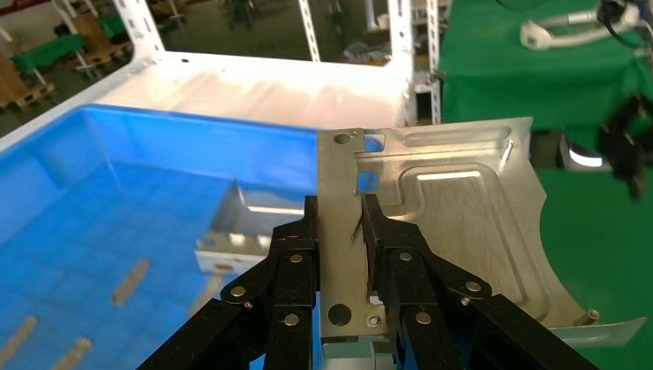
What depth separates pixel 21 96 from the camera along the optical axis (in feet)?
11.450

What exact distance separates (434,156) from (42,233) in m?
0.368

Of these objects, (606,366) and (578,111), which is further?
(578,111)

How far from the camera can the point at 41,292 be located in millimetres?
305

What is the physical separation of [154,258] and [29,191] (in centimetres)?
16.2

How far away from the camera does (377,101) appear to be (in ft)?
1.809

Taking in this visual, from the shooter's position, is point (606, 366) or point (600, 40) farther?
point (600, 40)

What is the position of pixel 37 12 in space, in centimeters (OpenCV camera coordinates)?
(-300.3, -179.1, 395.0)

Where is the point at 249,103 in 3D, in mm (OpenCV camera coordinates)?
(-117, -124, 584)

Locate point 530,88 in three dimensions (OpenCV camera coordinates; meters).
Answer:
(0.611, -0.288, 1.179)

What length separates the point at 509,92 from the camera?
1.201 meters

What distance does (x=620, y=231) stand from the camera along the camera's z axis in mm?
600

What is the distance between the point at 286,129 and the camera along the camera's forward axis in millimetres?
363

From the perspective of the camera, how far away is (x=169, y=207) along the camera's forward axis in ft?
1.247

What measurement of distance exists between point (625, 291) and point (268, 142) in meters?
0.514

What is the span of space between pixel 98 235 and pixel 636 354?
0.608 m

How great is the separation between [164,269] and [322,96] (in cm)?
35.0

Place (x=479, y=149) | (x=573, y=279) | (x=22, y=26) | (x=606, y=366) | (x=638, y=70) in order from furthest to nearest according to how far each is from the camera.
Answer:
(x=22, y=26)
(x=638, y=70)
(x=573, y=279)
(x=606, y=366)
(x=479, y=149)

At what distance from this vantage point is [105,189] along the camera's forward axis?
40.6 centimetres

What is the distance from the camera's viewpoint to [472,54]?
132.9 cm

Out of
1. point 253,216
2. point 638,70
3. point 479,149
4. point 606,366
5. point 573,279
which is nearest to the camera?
point 479,149

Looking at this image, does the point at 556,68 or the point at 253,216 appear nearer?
the point at 253,216

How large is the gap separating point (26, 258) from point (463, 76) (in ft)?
3.960
